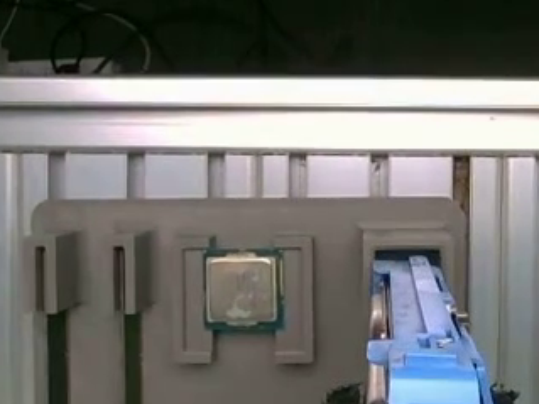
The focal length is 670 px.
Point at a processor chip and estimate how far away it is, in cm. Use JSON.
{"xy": [242, 283], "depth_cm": 30.6}
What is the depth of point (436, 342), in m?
0.154
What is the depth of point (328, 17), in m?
1.159
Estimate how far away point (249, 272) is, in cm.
30.6
